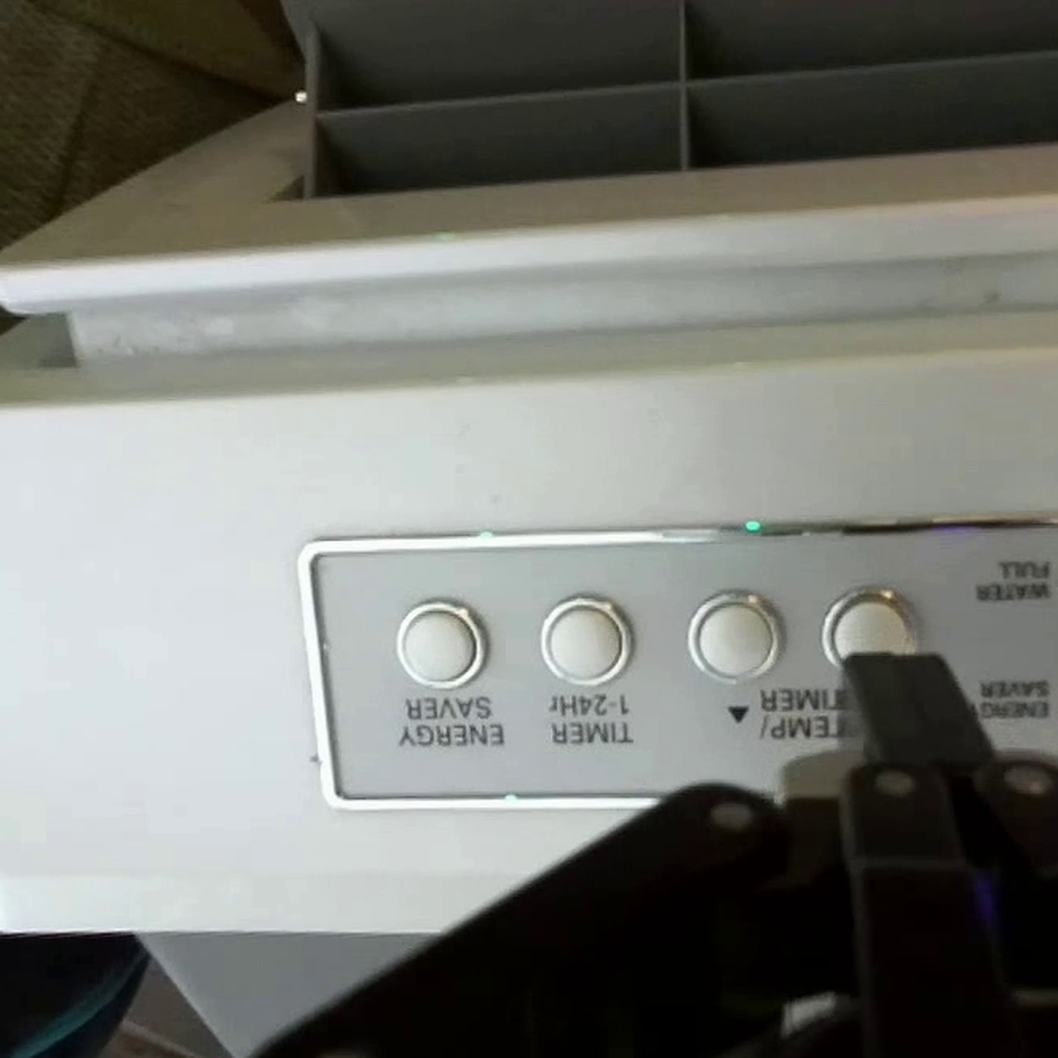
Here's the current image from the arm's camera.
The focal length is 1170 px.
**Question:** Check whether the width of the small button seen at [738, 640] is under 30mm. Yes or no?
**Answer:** Yes.

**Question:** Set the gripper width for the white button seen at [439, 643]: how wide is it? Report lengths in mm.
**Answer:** 16mm.

